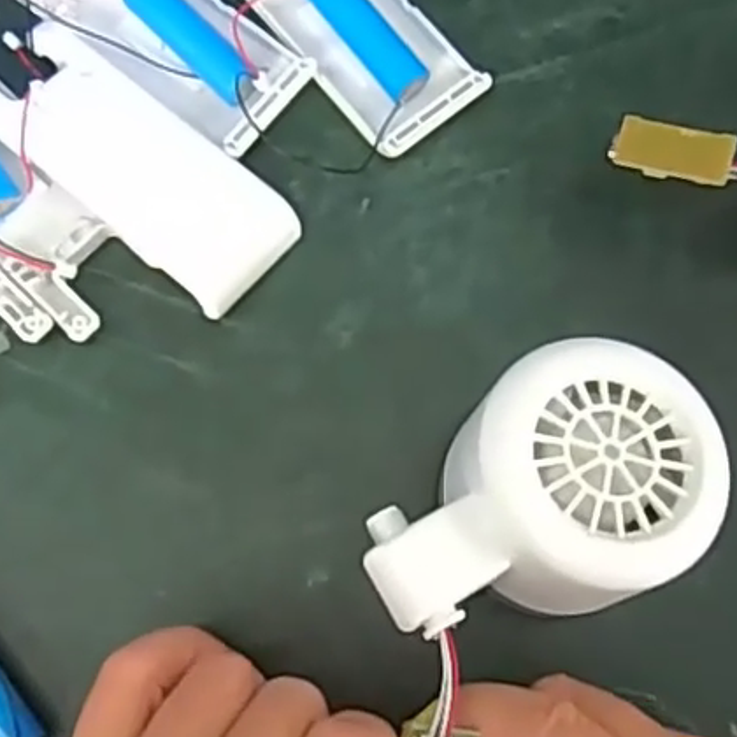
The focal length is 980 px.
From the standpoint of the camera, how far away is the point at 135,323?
0.287 m

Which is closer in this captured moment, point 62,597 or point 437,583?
point 437,583

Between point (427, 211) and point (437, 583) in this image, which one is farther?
point (427, 211)

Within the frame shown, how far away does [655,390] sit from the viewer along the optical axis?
23.3 centimetres

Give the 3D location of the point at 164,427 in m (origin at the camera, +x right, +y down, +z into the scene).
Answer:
(-0.058, 0.016, 0.282)

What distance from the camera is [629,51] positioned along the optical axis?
305 millimetres

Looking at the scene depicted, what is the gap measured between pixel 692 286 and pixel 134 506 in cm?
17.3

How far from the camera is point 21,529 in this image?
27.9 centimetres

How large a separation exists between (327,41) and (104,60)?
0.226ft

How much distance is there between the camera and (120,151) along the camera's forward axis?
28.3 cm

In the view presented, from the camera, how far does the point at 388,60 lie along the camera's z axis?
0.960ft

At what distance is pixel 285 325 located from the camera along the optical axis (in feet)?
0.946

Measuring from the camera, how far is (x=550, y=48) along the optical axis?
1.001 feet

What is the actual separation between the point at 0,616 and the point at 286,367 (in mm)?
103

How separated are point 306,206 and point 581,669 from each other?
0.500ft

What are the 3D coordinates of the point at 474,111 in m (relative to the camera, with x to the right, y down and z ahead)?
(0.033, -0.080, 0.300)

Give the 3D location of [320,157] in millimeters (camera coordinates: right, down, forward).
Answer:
(-15, -65, 298)

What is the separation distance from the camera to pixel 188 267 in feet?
0.905

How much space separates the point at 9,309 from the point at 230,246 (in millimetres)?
65

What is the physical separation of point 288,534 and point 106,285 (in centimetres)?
9.0

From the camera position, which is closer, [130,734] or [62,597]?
[130,734]
